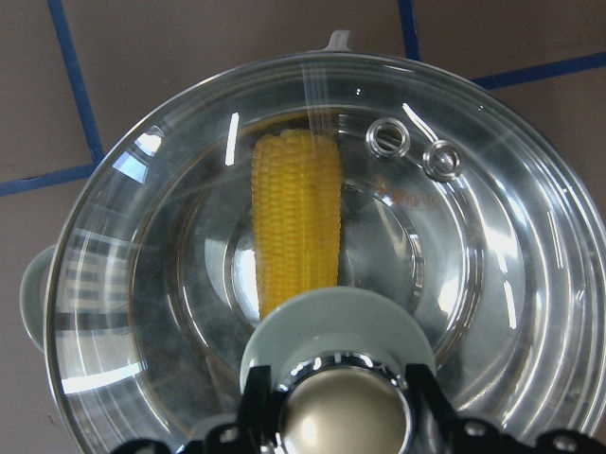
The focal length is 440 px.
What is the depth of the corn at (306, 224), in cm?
25.1
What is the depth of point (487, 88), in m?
0.314
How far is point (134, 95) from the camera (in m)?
0.316
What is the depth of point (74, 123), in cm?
32.0
